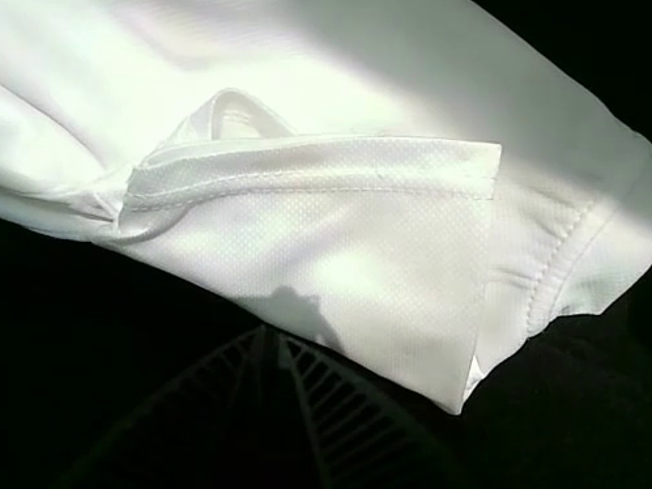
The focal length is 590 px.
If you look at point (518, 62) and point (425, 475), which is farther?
point (518, 62)

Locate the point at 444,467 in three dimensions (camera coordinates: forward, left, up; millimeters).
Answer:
(91, -18, -34)

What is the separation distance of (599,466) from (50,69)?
263mm

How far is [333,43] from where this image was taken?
196 mm

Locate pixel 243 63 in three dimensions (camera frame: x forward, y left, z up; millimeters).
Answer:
(192, 27, 58)

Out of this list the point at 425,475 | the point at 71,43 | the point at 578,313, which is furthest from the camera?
the point at 578,313

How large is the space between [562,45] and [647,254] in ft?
0.262

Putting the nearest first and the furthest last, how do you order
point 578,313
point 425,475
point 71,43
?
point 425,475 → point 71,43 → point 578,313

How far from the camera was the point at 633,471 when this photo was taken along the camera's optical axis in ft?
0.861

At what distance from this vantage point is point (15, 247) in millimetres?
218

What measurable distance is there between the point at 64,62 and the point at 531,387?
8.29 inches

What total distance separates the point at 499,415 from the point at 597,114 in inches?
4.88

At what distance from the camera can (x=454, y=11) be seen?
0.198 metres

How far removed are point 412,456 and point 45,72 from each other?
15.7 cm

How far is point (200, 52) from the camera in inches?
7.50

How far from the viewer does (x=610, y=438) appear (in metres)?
0.256

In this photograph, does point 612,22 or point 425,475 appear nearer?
point 425,475

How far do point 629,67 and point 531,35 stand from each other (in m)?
0.036

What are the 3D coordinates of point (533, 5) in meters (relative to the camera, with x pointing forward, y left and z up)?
(0.199, -0.067, 0.078)

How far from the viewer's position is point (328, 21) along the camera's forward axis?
0.634 feet

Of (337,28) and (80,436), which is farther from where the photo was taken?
(80,436)

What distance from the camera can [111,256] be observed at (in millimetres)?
220

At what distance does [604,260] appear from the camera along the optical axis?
0.216 m
